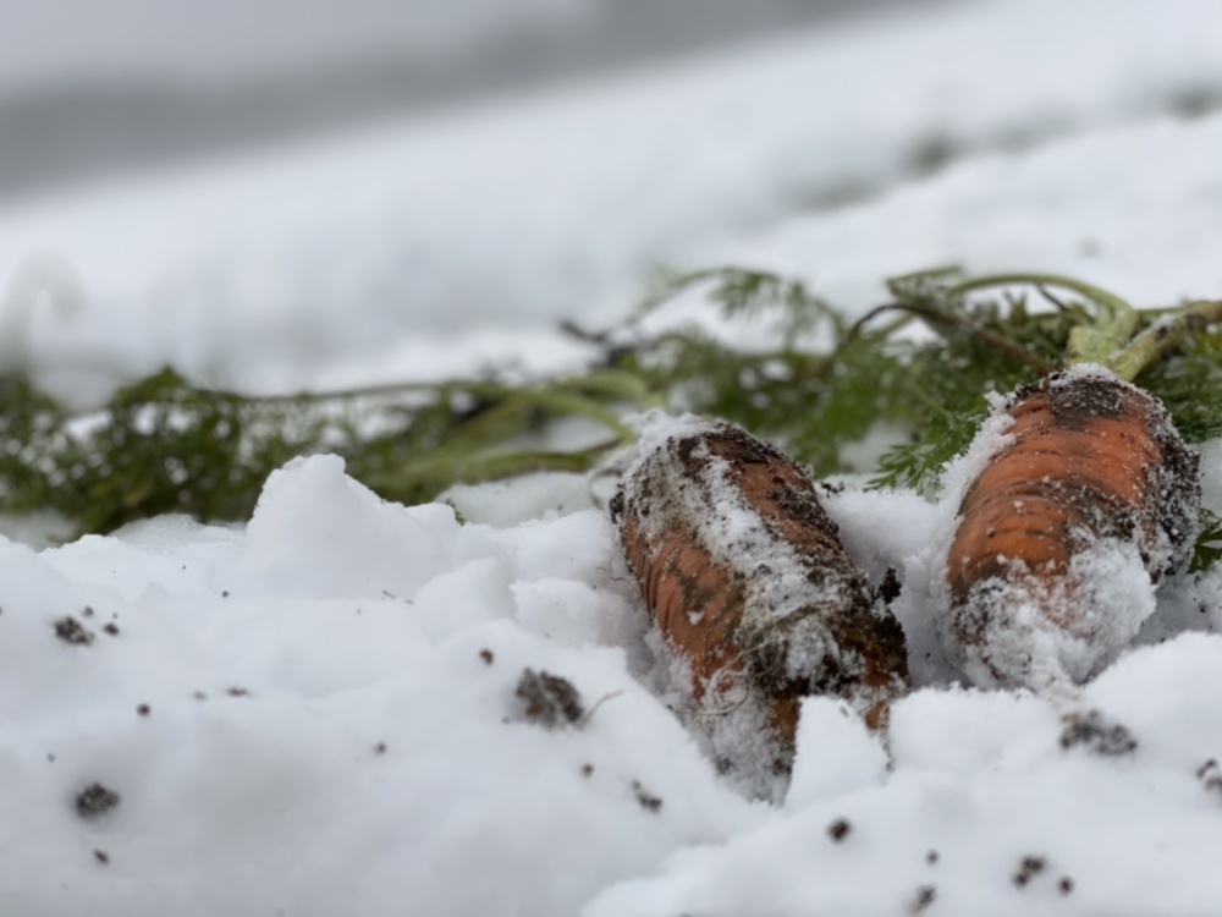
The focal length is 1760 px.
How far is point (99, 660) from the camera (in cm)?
29.4
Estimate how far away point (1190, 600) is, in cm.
35.1
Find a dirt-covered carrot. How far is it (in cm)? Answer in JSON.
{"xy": [1067, 517], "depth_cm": 32.4}
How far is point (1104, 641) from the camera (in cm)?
31.7
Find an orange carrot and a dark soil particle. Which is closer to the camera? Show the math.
Orange carrot: at (752, 581), depth ≈ 32.2 cm
Dark soil particle: at (1097, 736), depth ≈ 28.7 cm
Compare the depths: 28.7 < 32.2
Closer: dark soil particle
